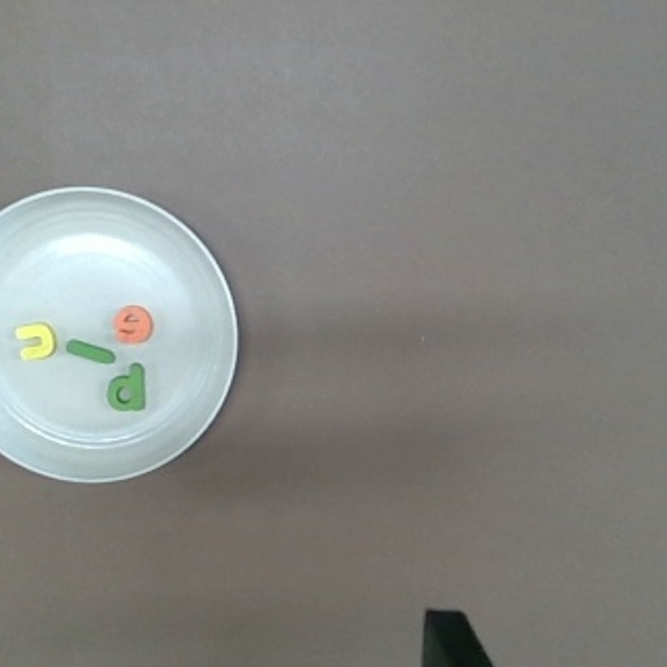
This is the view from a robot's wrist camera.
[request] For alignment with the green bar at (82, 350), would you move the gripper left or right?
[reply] left
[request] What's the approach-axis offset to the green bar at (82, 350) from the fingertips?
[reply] 39.2 cm
